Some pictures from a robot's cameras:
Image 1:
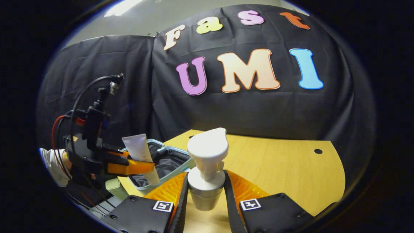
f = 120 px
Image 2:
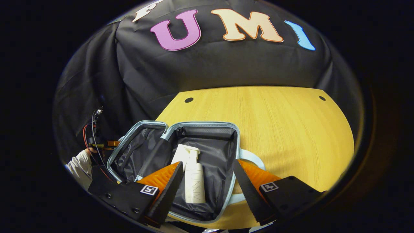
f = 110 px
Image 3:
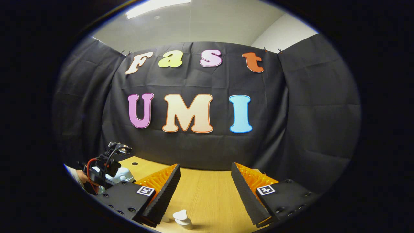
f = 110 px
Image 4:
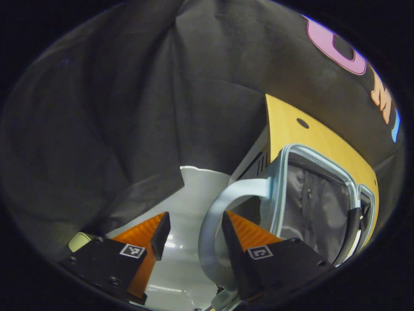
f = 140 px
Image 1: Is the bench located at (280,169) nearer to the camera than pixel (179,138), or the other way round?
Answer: the bench located at (280,169)
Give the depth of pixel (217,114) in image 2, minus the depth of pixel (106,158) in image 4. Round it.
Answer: 5 inches
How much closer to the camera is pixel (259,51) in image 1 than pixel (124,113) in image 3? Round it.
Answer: 6 inches
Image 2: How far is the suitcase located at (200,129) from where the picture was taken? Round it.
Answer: 13 inches
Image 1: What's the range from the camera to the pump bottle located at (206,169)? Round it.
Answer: 4 inches
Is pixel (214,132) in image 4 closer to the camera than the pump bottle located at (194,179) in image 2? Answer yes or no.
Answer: no
